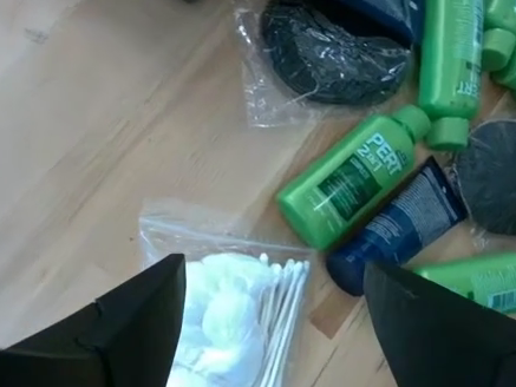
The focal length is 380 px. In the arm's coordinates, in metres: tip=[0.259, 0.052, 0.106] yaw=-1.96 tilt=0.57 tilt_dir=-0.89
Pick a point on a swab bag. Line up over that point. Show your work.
Swab bag: at (228, 316)
Where the gripper would land: (215, 276)
Error right in the image ~ 0.004 m
Error up in the image ~ -0.019 m
Image right, in the arm's axes = (cos(yaw), sin(yaw)) = (cos(-1.96), sin(-1.96)) = (-0.379, -0.925)
Image up, in the arm's axes = (-sin(yaw), cos(yaw)) = (0.925, -0.379)
Move = error right * image right + error up * image up = 0.004 * (-0.379, -0.925) + (-0.019) * (0.925, -0.379) = (-0.019, 0.004) m
New position = tip + move = (0.259, 0.052) + (-0.019, 0.004) = (0.240, 0.056) m
Length of the move = sqrt((-0.019)**2 + 0.004**2) = 0.019 m
Lined up already (within 0.02 m)? 0.019 < 0.02, so yes
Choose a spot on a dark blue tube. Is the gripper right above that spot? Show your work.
Dark blue tube: at (398, 222)
Where the gripper would land: (215, 276)
Error right in the image ~ 0.100 m
Error up in the image ~ 0.028 m
Image right, in the arm's axes = (cos(yaw), sin(yaw)) = (cos(-1.96), sin(-1.96)) = (-0.379, -0.925)
Image up, in the arm's axes = (-sin(yaw), cos(yaw)) = (0.925, -0.379)
Move = error right * image right + error up * image up = 0.100 * (-0.379, -0.925) + 0.028 * (0.925, -0.379) = (-0.012, -0.103) m
New position = tip + move = (0.259, 0.052) + (-0.012, -0.103) = (0.247, -0.051) m
Length of the move = sqrt((-0.012)**2 + (-0.103)**2) = 0.104 m
Lined up (within 0.02 m)? 0.104 >= 0.02, so no
